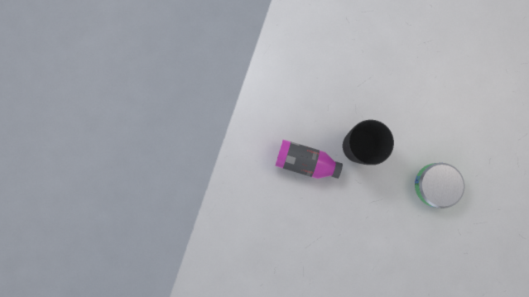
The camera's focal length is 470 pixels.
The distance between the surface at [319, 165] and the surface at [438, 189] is 22.8cm.
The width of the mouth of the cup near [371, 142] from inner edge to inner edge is 7.5cm.
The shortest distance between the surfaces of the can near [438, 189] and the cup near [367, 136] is 8.7cm.
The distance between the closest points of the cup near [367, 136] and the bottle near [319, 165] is 1.6cm.
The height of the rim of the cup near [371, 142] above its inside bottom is 10.1cm.
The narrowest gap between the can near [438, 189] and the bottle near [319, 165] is 14.7cm.
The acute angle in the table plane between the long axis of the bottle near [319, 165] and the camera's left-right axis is 17 deg.
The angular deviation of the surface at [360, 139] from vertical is 90 deg.
